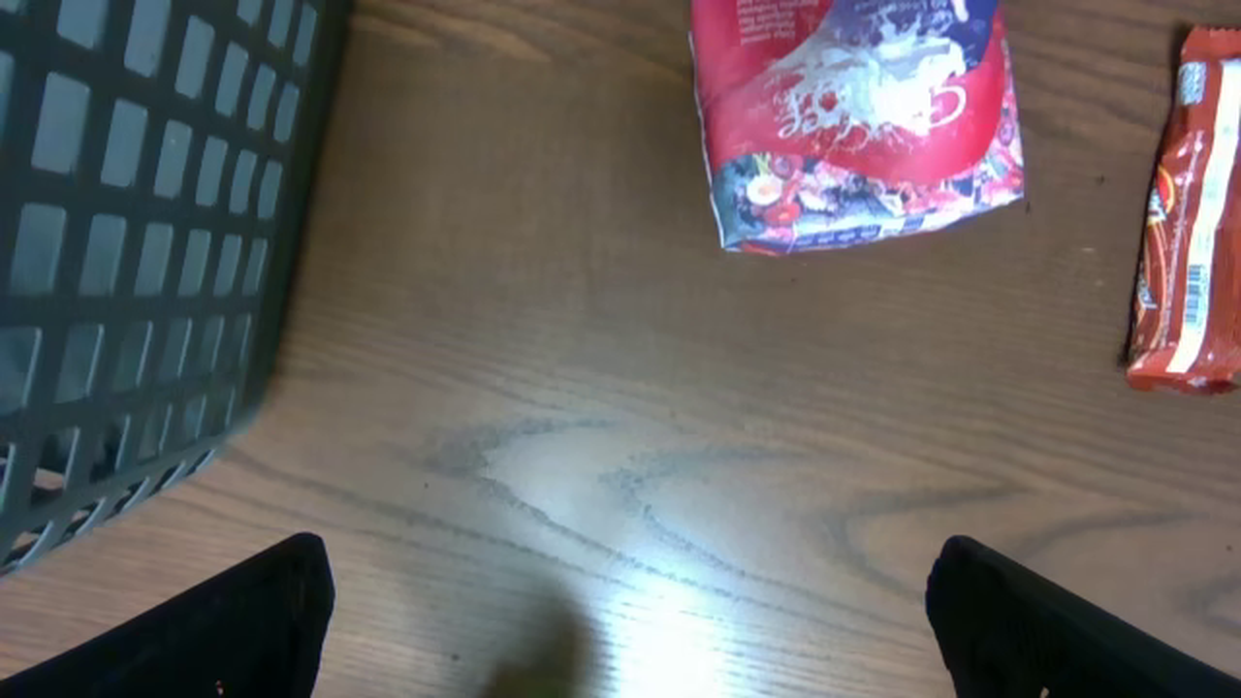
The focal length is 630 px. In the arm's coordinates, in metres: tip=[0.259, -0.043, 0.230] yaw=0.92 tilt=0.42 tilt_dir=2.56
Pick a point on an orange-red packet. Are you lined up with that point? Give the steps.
Orange-red packet: pixel (1187, 326)
Going straight down, the gripper lands at: (638, 396)
Error right in the picture ≈ 0.267 m
Error up in the picture ≈ 0.040 m
Picture right, in the arm's axes = (cos(yaw), sin(yaw)) = (cos(0.92), sin(0.92)) = (0.606, 0.796)
Picture up, in the arm's axes = (-sin(yaw), cos(yaw)) = (-0.796, 0.606)
Move = error right · picture right + error up · picture up = 0.267 · (0.606, 0.796) + 0.040 · (-0.796, 0.606) = (0.130, 0.237) m
Target = tip + move = (0.259, -0.043) + (0.130, 0.237) = (0.389, 0.194) m
Distance to move = √(0.130² + 0.237²) = 0.270 m
Lined up (within 0.02 m)? 0.270 ≥ 0.02, so no
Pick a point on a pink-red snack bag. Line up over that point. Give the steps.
Pink-red snack bag: pixel (859, 103)
Going straight down, the gripper lands at: (638, 396)
Error right in the picture ≈ 0.093 m
Error up in the picture ≈ 0.131 m
Picture right, in the arm's axes = (cos(yaw), sin(yaw)) = (cos(0.92), sin(0.92)) = (0.606, 0.796)
Picture up, in the arm's axes = (-sin(yaw), cos(yaw)) = (-0.796, 0.606)
Move = error right · picture right + error up · picture up = 0.093 · (0.606, 0.796) + 0.131 · (-0.796, 0.606) = (-0.048, 0.153) m
Target = tip + move = (0.259, -0.043) + (-0.048, 0.153) = (0.211, 0.110) m
Distance to move = √((-0.048)² + 0.153²) = 0.160 m
Lined up to begin with (within 0.02 m)? 0.160 ≥ 0.02, so no
